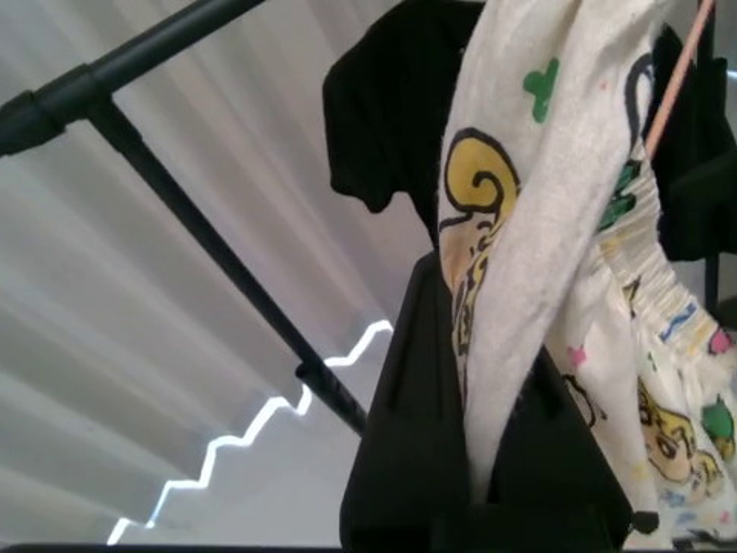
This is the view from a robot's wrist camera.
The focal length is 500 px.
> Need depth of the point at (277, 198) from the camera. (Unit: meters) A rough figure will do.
1.27
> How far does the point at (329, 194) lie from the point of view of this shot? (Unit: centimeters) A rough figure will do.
132
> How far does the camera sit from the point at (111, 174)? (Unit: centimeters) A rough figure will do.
109
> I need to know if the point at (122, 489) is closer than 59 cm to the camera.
No.
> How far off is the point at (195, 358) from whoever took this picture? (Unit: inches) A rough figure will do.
54
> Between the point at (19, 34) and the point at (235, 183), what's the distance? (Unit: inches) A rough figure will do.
18
